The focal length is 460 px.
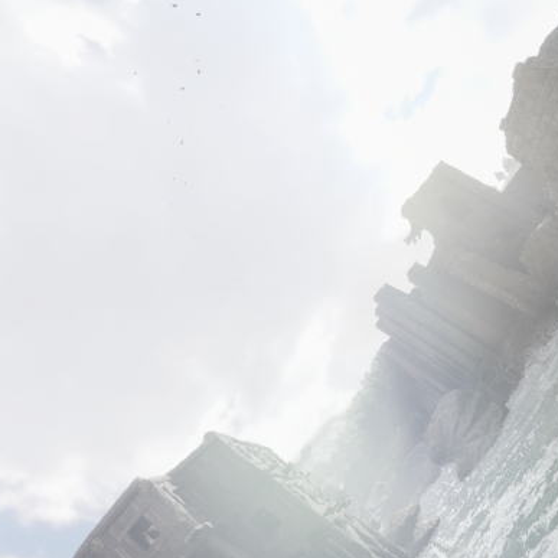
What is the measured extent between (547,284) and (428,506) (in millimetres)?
18095

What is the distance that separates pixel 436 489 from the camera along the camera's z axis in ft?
109

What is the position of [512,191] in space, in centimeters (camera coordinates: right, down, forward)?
(2000, -747, 3693)

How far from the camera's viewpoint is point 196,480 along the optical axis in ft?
60.3

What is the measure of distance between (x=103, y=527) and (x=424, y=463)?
46574mm

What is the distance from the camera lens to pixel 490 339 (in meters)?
35.4

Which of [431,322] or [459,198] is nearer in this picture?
[459,198]

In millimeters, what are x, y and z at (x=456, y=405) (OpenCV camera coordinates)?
(13319, 9438, 32306)

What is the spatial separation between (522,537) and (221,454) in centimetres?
1132

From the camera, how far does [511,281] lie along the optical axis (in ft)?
90.4

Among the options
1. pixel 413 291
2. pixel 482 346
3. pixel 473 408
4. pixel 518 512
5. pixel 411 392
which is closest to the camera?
pixel 518 512

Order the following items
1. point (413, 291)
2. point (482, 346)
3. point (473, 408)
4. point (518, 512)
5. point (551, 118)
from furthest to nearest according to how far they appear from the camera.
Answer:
point (413, 291) > point (482, 346) > point (473, 408) > point (551, 118) > point (518, 512)

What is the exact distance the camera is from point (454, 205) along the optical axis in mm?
37956

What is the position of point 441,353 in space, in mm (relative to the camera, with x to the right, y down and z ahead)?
(17368, 7904, 46173)

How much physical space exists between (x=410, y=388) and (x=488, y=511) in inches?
2324

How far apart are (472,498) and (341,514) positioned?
6.40 meters

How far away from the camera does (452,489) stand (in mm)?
27457

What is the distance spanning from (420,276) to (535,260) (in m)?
11.6

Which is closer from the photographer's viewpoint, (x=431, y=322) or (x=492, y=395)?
(x=492, y=395)

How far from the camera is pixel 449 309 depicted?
120 feet

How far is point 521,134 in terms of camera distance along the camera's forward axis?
19.1 meters

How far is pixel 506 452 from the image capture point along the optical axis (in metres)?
19.9

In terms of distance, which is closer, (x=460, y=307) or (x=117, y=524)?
(x=117, y=524)
